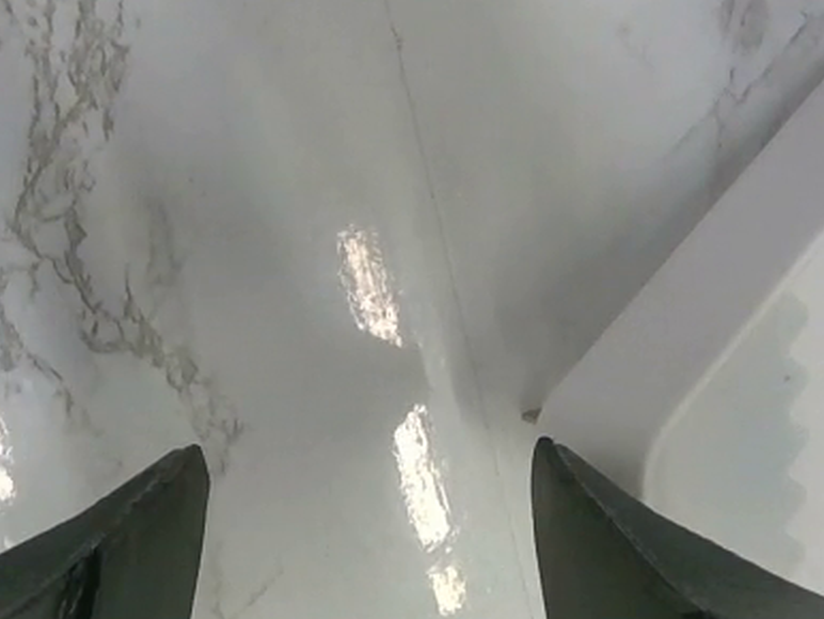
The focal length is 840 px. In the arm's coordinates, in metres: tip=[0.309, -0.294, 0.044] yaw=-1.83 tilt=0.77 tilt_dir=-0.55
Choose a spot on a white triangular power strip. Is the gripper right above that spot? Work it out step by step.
White triangular power strip: at (801, 393)
Spot straight below the gripper: (329, 431)
Gap right in the image ~ 0.082 m
Gap up in the image ~ 0.011 m
Image right, in the arm's axes = (cos(yaw), sin(yaw)) = (cos(-1.83), sin(-1.83)) = (-0.256, -0.967)
Image up, in the arm's axes = (-sin(yaw), cos(yaw)) = (0.967, -0.256)
Move = gap right * image right + gap up * image up = 0.082 * (-0.256, -0.967) + 0.011 * (0.967, -0.256) = (-0.010, -0.082) m
New position = tip + move = (0.309, -0.294) + (-0.010, -0.082) = (0.299, -0.376) m
Distance to move = sqrt((-0.010)**2 + (-0.082)**2) = 0.083 m
Lined up (within 0.02 m)? 0.083 >= 0.02, so no
